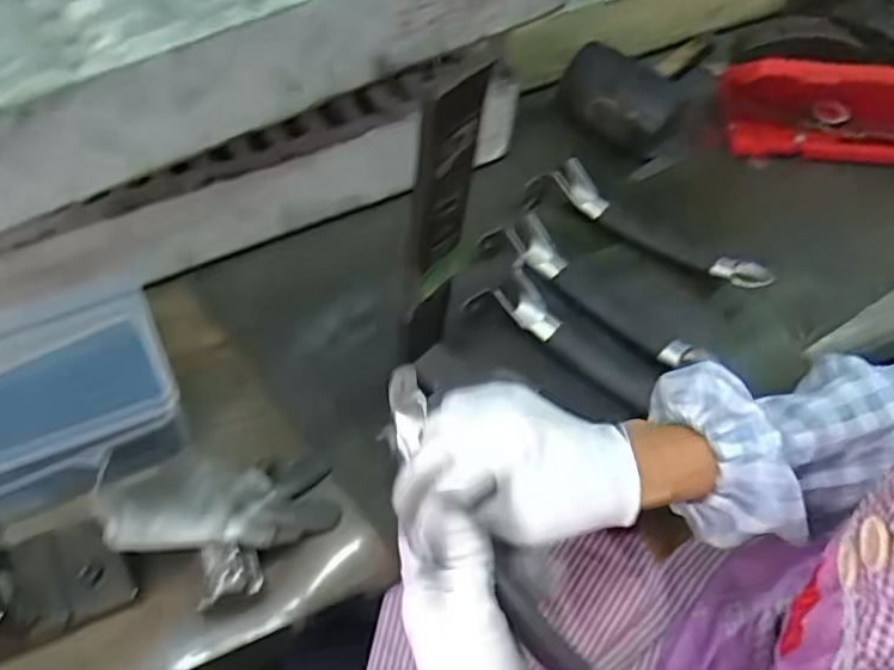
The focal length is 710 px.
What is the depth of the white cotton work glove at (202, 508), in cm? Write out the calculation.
Edge pixels: (93, 509), (337, 503)
True size ≈ 16.4 cm
Size in pixels = √((337 − 93)² + (509 − 503)²) = 244 px
Distance from the camera = focal length × true size / size in pixels = 710 × 16.4 / 244 = 47.7 cm
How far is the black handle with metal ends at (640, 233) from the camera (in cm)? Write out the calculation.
Edge pixels: (552, 171), (758, 289)
True size ≈ 21.3 cm
Size in pixels = √((758 − 552)² + (289 − 171)²) = 237 px
Distance from the camera = focal length × true size / size in pixels = 710 × 21.3 / 237 = 63.8 cm
